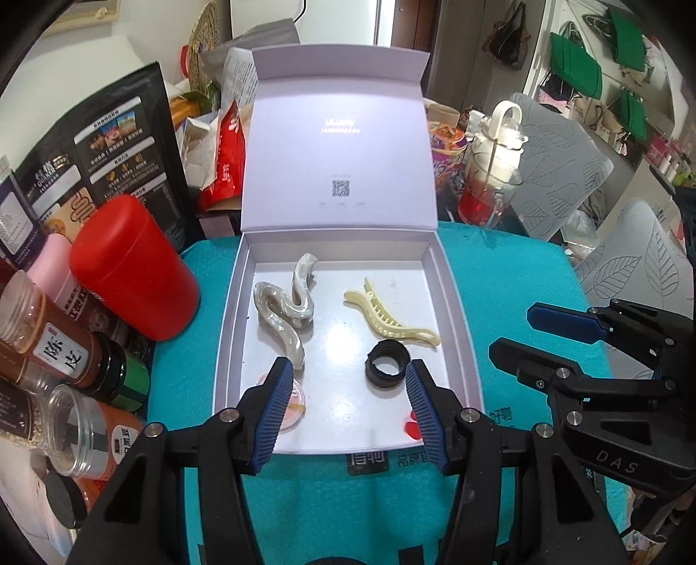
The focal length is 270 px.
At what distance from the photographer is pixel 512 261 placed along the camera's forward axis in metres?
0.346

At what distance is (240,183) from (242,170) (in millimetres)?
17

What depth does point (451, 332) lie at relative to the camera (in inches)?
10.16

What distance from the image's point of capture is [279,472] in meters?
0.203

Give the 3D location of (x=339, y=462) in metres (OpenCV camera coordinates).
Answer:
(-0.007, 0.157, 0.213)

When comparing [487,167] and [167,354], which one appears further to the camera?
[487,167]

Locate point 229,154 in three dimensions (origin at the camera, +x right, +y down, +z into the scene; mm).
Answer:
(-148, -175, 281)

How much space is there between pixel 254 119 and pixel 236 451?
344 mm

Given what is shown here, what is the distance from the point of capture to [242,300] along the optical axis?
10.74 inches

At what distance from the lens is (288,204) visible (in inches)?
10.97

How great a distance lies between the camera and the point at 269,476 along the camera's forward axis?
0.657 feet

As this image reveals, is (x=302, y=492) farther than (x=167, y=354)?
No

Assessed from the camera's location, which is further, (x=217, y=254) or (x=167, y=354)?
(x=217, y=254)

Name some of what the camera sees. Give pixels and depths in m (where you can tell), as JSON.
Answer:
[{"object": "small red clip", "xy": [411, 428]}, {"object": "round pink case", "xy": [292, 404]}, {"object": "pink bottle", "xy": [52, 265]}, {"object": "open lilac box", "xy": [229, 322], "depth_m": 0.236}, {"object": "red canister", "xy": [131, 270], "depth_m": 0.182}, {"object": "black ring", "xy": [387, 363]}]

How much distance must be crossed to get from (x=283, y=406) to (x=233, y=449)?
0.037 m

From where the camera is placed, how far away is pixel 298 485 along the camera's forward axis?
0.198m

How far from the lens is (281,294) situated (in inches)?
10.29

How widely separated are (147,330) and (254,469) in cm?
26.3
